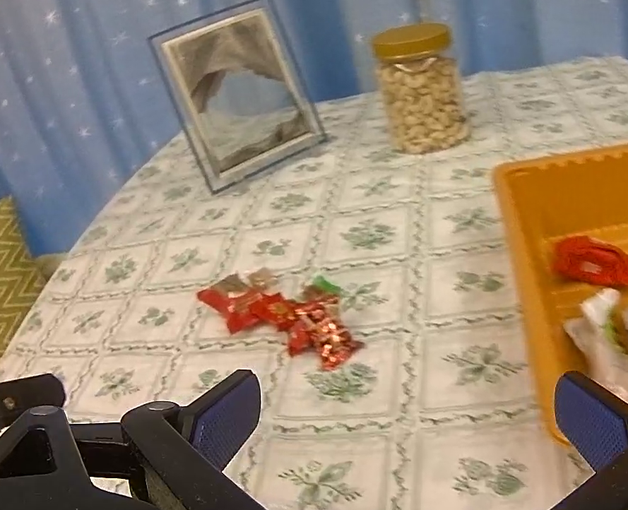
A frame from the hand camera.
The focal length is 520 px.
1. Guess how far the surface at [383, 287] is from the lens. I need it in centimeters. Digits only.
43.1
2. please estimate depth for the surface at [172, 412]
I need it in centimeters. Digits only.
9.8
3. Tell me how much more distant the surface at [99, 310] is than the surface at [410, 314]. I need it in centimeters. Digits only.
14.9
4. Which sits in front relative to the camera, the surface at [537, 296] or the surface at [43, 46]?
surface at [537, 296]
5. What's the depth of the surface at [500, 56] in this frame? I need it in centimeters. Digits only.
84.2
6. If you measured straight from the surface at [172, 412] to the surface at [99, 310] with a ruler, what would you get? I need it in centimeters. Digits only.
49.2
